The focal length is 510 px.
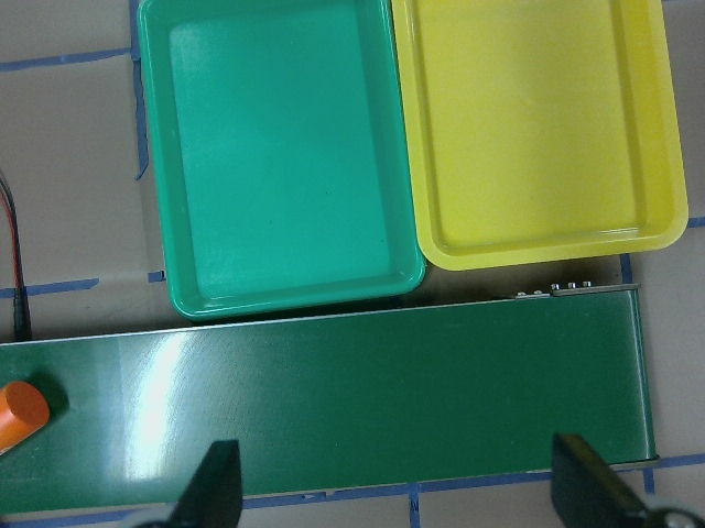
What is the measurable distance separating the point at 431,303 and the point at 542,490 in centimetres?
21.7

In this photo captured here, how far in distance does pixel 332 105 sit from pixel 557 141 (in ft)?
0.764

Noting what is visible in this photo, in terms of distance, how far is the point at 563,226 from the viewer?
1.701ft

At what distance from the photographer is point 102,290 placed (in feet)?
1.723

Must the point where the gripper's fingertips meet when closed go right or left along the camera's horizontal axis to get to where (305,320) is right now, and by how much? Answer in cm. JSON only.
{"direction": "left", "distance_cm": 5.5}

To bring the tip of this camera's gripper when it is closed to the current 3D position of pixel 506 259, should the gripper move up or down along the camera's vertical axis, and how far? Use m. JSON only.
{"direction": "up", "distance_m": 0.062}

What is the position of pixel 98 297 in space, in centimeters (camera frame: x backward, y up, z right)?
(-52.5, -3.4, -26.2)

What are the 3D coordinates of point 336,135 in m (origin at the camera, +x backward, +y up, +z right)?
(-0.524, 0.131, -0.019)

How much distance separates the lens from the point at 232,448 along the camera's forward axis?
0.454ft

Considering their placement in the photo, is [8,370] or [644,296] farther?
[644,296]

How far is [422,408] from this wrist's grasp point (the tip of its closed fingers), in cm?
29.7

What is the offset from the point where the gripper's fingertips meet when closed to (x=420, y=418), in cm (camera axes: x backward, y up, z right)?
(-28.4, -7.7, 4.5)

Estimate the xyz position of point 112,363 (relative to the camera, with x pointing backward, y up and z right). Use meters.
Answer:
(-0.450, -0.088, -0.213)

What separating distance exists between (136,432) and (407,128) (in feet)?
1.223

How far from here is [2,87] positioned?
1.754 ft

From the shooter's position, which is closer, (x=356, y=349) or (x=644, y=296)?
(x=356, y=349)

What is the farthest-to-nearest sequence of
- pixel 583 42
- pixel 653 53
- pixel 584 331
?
pixel 583 42 > pixel 653 53 > pixel 584 331

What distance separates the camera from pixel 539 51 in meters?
0.524

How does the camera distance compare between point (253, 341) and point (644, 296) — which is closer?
point (253, 341)

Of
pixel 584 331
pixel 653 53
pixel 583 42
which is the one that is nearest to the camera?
pixel 584 331

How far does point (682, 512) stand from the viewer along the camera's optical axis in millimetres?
101

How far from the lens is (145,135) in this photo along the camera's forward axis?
53.1cm

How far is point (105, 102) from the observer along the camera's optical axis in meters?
0.533

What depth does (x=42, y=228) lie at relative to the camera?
0.529 metres

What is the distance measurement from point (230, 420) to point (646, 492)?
41.5 cm

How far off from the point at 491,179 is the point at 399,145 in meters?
0.102

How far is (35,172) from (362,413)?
41.6 cm
